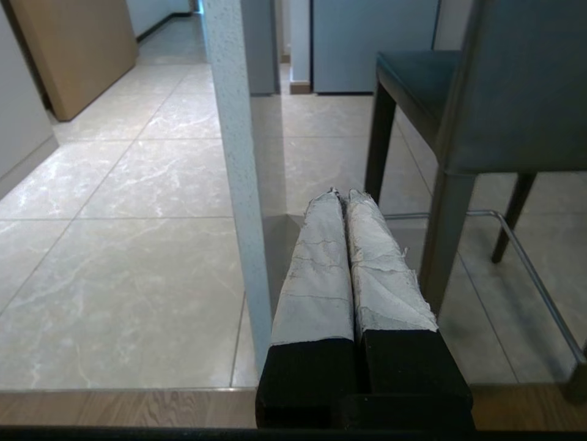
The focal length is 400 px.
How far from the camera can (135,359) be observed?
0.873m

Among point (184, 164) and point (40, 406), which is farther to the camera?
point (184, 164)

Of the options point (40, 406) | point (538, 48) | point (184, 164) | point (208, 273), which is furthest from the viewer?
point (184, 164)

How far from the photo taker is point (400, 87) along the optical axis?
2.094 ft

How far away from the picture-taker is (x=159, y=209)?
1.334m

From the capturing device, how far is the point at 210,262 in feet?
3.684

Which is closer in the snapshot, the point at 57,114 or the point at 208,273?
the point at 208,273

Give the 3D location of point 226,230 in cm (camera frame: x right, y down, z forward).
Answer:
(-20.7, 3.1, 123.9)

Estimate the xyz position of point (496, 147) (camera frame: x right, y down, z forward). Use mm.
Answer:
(229, -83, 443)

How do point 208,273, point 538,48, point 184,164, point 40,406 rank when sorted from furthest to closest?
point 184,164 → point 208,273 → point 40,406 → point 538,48

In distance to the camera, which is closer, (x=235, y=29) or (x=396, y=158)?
(x=235, y=29)

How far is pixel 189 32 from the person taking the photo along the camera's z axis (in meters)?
3.553

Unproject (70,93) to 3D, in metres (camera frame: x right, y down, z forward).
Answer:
(-1.086, -0.619, 1.965)

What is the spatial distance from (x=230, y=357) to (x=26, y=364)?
17.41 inches

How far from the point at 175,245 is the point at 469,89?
0.966 metres

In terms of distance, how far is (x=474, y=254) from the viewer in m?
1.129

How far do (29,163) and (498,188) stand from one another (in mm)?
1749

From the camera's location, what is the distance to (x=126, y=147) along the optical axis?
1716mm

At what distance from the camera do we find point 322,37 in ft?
6.542

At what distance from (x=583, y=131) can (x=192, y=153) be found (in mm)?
1449

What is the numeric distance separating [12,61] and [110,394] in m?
1.311

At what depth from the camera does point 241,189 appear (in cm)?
54.4

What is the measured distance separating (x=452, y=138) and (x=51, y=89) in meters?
1.991
